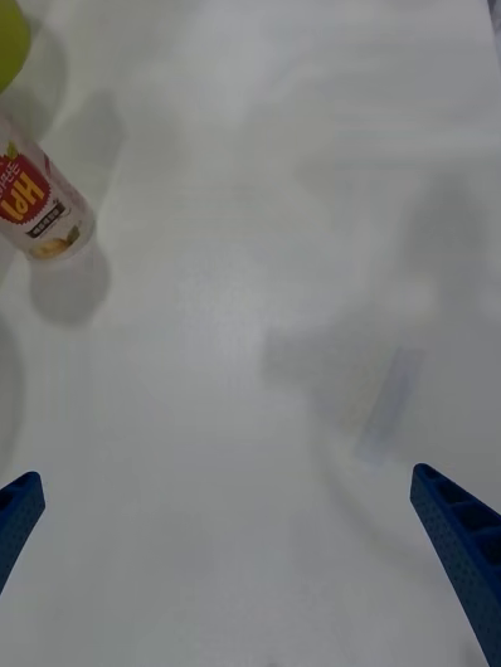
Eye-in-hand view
Looking at the surface at (x=180, y=565) and the surface at (x=270, y=230), the one further back is the surface at (x=270, y=230).
Looking at the surface at (x=50, y=118) and the surface at (x=317, y=388), the one further back is the surface at (x=50, y=118).
From the viewpoint of this photo, the surface at (x=360, y=459) is 32.4 centimeters away.
The surface at (x=275, y=446) sits 33.6 centimeters from the camera.
The actual distance between the surface at (x=360, y=459) and the surface at (x=50, y=118) is close to 41.2 centimeters.
